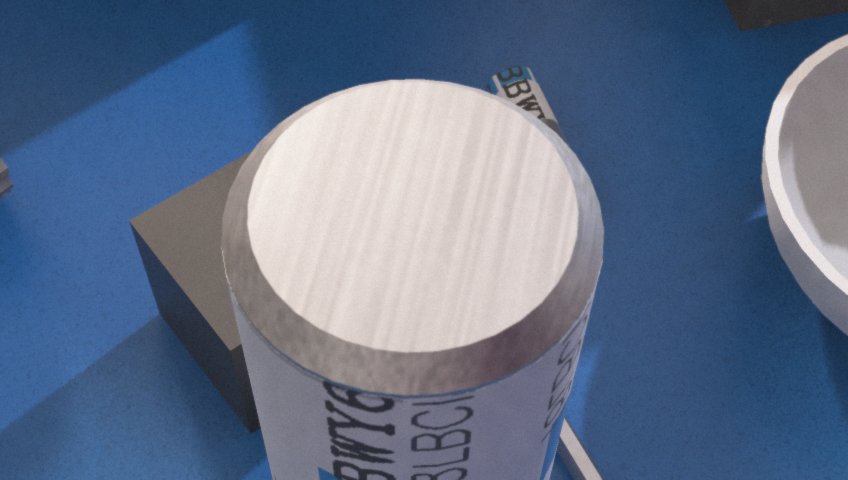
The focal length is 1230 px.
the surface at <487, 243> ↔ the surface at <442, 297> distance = 0.010 m
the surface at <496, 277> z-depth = 0.161 m
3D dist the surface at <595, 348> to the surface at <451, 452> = 0.142 m
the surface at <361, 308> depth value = 0.158 m
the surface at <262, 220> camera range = 0.166 m
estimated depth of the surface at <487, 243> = 0.164 m
